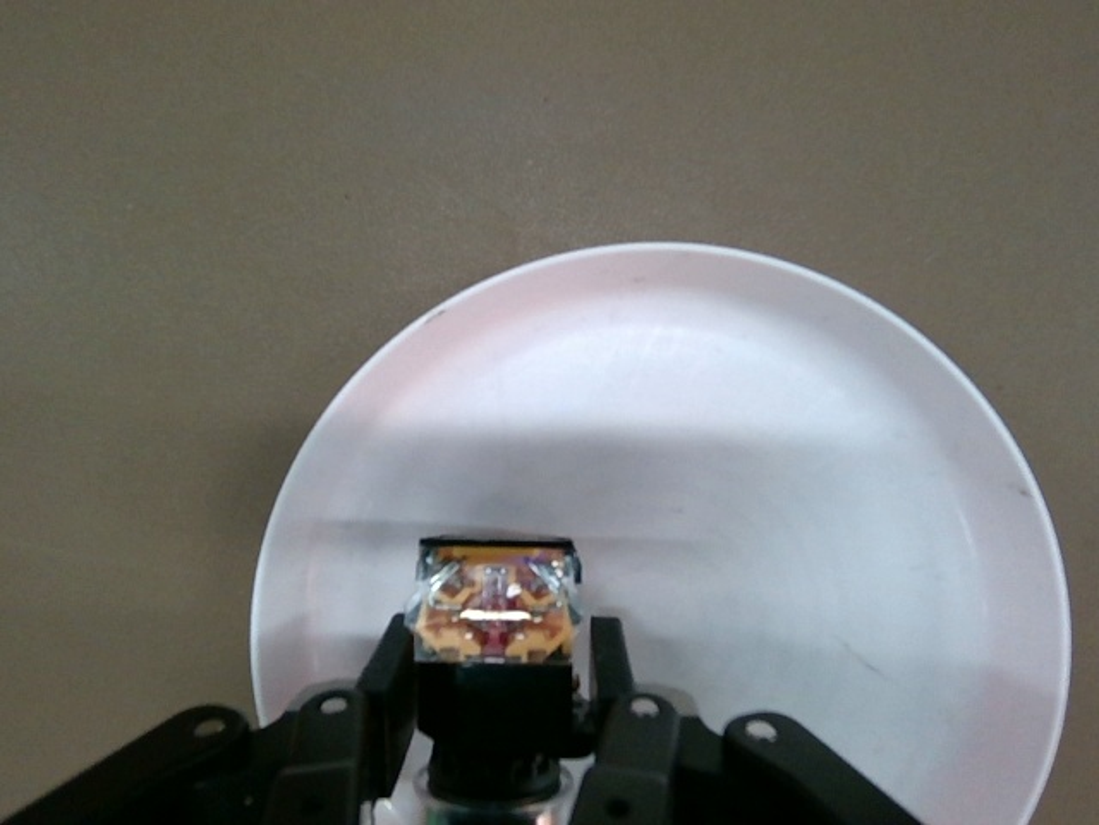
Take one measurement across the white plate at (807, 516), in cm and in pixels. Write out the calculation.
True span ≈ 17.0 cm
Opposite edges: (299, 455), (1062, 571)
Span in pixels = √((1062 − 299)² + (571 − 455)²) = 772 px
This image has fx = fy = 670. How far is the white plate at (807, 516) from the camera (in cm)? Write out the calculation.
Distance from the camera = focal length × true span ÷ span in pixels = 670 × 17.0 ÷ 772 = 14.8 cm
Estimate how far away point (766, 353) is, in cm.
15.1
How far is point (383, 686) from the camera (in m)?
0.126
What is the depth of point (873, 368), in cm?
14.7
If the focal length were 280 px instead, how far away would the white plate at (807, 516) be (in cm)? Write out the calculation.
Distance from the camera = focal length × true span ÷ span in pixels = 280 × 17.0 ÷ 772 = 6.2 cm
